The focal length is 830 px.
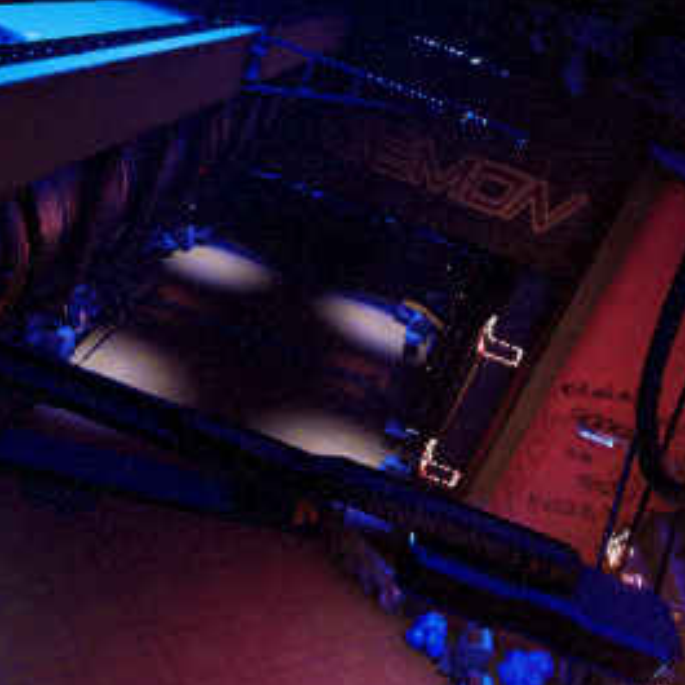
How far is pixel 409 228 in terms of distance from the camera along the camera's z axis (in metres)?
23.2

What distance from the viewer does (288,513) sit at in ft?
6.96

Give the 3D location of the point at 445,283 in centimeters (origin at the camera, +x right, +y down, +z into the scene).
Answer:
(454, -254, 3827)

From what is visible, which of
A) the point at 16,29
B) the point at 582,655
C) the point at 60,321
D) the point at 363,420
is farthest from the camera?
the point at 363,420

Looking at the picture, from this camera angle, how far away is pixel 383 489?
2.12 metres

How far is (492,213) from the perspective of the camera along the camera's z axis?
63.0ft

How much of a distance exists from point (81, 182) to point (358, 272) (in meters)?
36.8

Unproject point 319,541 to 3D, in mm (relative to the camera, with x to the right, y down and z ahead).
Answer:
(-706, 5648, 22842)

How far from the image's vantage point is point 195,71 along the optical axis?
771 centimetres

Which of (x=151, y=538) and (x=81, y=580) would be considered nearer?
(x=81, y=580)

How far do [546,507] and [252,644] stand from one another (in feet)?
25.1

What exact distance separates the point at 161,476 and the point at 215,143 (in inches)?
347

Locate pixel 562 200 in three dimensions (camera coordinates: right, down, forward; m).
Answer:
(4.76, -3.04, 18.97)

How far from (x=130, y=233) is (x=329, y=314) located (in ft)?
95.1

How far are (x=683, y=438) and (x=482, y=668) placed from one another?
7155 millimetres

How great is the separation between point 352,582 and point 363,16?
540 inches

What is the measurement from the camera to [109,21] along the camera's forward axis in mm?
7810

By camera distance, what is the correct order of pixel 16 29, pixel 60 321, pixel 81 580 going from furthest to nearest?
pixel 60 321 → pixel 81 580 → pixel 16 29

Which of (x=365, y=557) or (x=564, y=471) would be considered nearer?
(x=564, y=471)

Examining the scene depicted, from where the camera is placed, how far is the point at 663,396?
18297mm

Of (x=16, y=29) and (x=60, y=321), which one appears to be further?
(x=60, y=321)

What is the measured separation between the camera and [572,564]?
2.11 m

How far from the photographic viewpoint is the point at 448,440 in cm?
2180
